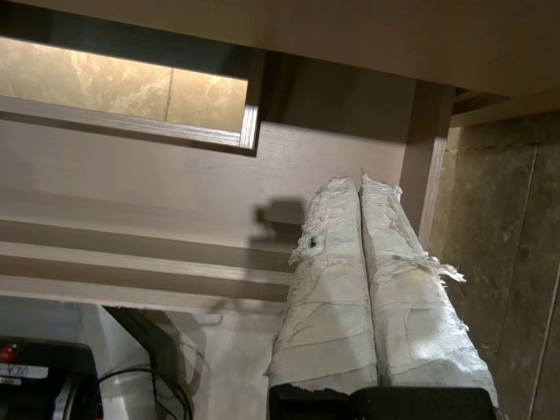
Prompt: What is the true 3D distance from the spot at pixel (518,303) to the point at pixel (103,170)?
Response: Around 64.6 centimetres.

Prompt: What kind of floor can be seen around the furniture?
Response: The floor is covered in brownish tan tiles.

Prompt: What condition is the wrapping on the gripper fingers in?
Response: The wrapping is worn, with frayed and torn edges.

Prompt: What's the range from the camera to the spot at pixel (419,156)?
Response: Around 63.2 centimetres.

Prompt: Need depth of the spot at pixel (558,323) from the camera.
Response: Around 45.7 centimetres.

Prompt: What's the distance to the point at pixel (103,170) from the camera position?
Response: Around 67.4 centimetres.

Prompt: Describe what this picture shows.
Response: Two gripper fingers wrapped in frayed white tape reach over a light wood-toned piece of furniture with a rectangular opening, with a tiled floor beyond and a black device with a cable at the lower left.

